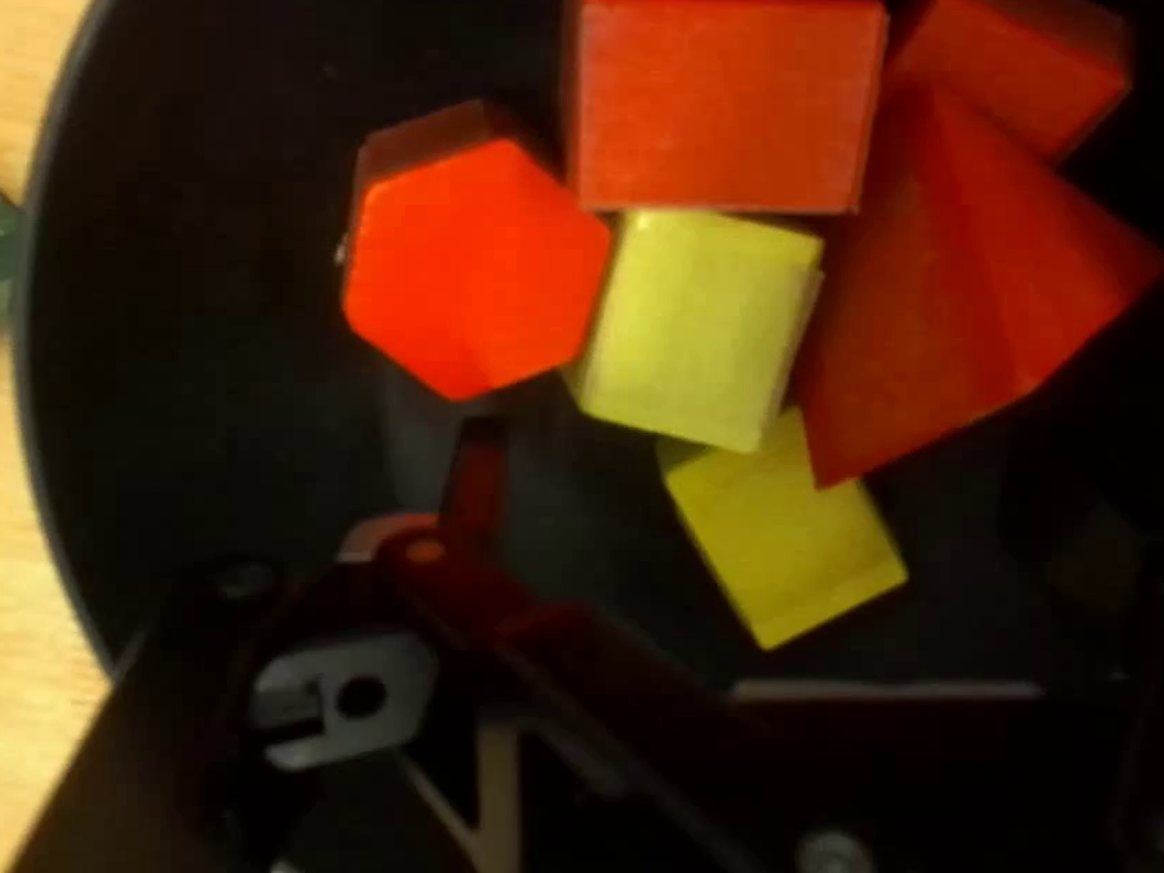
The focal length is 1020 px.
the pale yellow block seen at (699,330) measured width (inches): 1.2
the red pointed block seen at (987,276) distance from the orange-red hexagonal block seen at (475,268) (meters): 0.067
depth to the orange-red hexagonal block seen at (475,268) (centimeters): 14.1
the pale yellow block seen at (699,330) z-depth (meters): 0.146
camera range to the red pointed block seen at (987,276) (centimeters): 12.7
